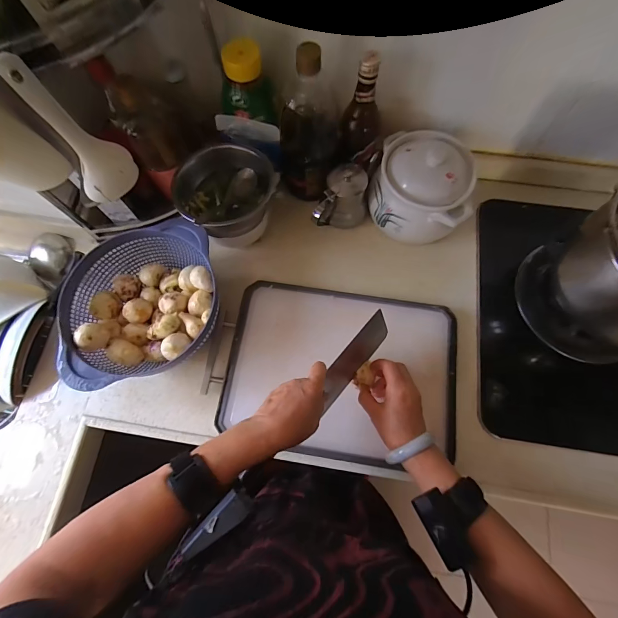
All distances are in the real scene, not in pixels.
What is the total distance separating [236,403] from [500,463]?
1.422ft

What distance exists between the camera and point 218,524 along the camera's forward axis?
1.008ft

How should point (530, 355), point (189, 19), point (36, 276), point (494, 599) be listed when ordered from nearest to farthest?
point (494, 599) < point (189, 19) < point (36, 276) < point (530, 355)

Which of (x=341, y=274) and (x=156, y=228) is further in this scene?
(x=341, y=274)

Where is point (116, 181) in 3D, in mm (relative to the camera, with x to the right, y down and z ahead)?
(-257, -171, 436)

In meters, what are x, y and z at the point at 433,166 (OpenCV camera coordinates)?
(0.198, -0.226, 0.517)

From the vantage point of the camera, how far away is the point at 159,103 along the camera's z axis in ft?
1.716

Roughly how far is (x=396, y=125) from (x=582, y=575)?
1.549m

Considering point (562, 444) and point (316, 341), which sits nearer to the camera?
point (316, 341)

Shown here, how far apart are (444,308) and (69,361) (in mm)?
584

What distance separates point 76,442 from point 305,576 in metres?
0.471

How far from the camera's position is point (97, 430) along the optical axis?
1.775 feet

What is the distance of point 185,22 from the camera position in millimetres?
507

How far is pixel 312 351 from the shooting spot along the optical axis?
55.8 cm

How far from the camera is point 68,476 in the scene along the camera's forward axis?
1.692ft

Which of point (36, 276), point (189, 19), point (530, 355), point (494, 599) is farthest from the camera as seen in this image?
point (530, 355)

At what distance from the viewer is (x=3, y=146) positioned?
51.4cm

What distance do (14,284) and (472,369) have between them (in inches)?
32.08

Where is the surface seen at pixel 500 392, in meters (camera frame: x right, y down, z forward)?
(0.312, 0.137, 0.532)

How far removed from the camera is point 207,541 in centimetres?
30.2

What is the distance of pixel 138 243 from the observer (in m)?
0.563

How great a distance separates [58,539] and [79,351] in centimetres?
27.8

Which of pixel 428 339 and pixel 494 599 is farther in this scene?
pixel 428 339
